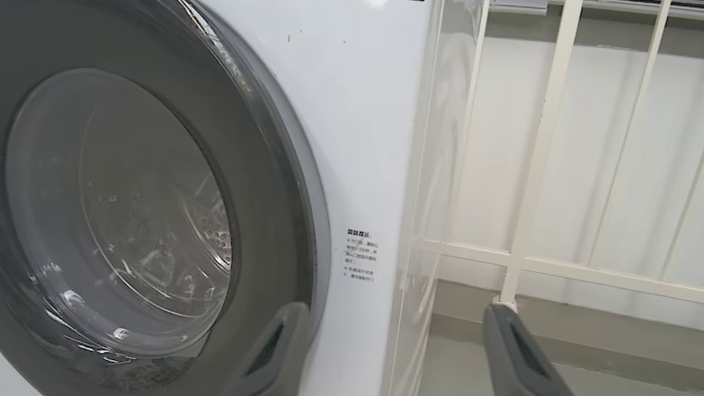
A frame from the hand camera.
The camera is separated from point (498, 85) by 1.36 m.
Seen from the camera, point (675, 1) lies at a depth of 1.16 m.
The white railing at pixel (629, 136) has a depth from the camera of 1.17 m.
Straight-line distance, point (612, 314) to the white railing at pixel (629, 136): 0.58 m.
Looking through the camera, point (135, 15) is about 0.40 m away.
In camera coordinates, point (403, 221) has a depth of 0.40 m.
